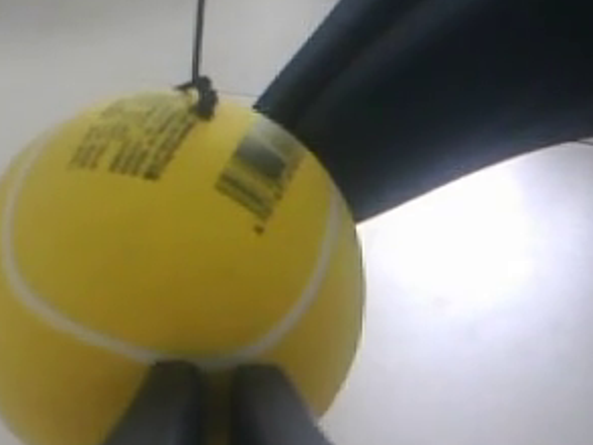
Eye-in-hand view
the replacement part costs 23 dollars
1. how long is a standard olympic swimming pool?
an olympic swimming pool is 50 metres long.
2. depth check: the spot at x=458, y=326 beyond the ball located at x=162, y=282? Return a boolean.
True
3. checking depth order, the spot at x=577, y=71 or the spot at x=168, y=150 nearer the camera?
The spot at x=168, y=150.
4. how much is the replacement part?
23 dollars
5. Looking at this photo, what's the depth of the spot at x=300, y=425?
10.0 cm.
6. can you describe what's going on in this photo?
a big yellow ball with a curved white line and some dark printing, including a barcode, fills the left side of the view. a dark cord is knotted at its top, and a long black shape reaches in from the upper right. dark blurry gripper tips show at the bottom, and the background is pale with a bright glare on the right.
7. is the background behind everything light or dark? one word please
light
